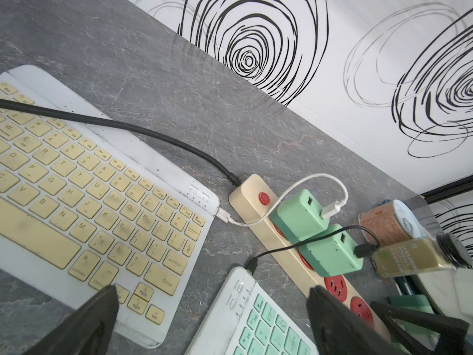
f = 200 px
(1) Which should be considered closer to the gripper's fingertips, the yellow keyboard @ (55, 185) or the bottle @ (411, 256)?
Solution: The yellow keyboard.
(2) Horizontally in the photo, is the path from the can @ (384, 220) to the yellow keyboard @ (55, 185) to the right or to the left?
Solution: Left.
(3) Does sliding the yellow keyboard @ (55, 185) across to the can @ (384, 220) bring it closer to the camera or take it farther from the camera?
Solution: Farther.
